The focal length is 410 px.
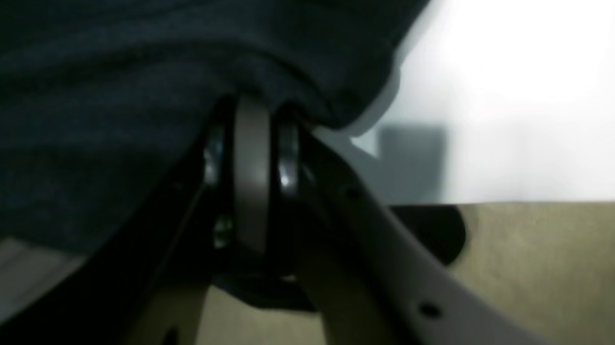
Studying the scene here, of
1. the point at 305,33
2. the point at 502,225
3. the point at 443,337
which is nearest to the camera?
the point at 443,337

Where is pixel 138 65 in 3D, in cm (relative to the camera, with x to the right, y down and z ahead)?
(-5.5, -3.5, 12.8)

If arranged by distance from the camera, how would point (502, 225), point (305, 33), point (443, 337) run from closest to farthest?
point (443, 337) < point (305, 33) < point (502, 225)

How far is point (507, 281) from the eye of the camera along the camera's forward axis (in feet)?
2.908

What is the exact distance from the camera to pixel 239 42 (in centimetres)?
11.9

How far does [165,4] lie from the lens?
0.122 meters

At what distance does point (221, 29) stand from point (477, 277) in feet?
2.948

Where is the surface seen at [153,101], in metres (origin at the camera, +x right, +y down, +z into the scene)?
(-0.051, -0.023, 0.130)

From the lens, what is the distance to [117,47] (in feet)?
0.410

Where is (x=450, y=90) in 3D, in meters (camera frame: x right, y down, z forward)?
(0.044, -0.026, 0.135)

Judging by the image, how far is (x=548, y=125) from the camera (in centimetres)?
13.4

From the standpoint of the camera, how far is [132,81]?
130mm

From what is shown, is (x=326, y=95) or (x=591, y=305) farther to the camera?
(x=591, y=305)

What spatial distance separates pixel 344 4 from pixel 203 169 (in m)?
0.066

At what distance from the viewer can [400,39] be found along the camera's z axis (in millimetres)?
123

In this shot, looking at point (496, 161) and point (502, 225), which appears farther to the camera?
point (502, 225)

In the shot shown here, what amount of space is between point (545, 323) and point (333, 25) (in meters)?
0.979

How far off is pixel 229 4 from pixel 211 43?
0.042 ft

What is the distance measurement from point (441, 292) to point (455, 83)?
0.089 metres

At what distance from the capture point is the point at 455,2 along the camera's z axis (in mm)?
124

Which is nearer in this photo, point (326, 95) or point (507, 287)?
point (326, 95)

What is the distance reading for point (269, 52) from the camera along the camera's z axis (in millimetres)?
118

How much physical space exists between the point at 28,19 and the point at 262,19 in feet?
0.270
